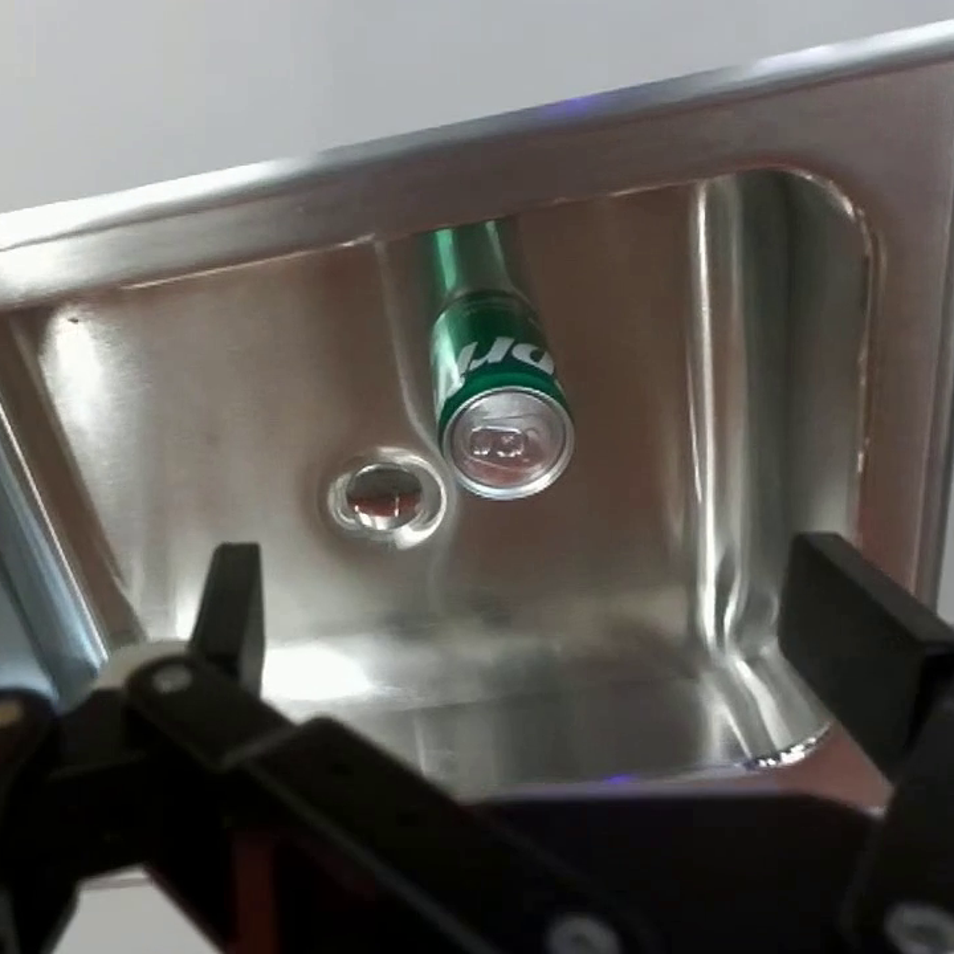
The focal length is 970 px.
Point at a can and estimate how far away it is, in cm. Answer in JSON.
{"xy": [500, 406], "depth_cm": 41.9}
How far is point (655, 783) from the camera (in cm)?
50.5
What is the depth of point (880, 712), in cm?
13.3
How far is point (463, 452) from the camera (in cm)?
42.4
